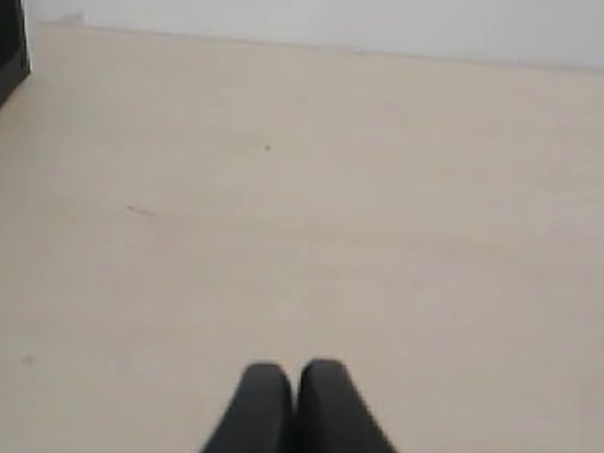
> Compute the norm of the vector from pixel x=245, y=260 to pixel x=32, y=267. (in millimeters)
approximately 103 mm
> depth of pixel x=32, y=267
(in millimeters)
approximately 452 mm
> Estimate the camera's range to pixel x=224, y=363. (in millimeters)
approximately 403 mm
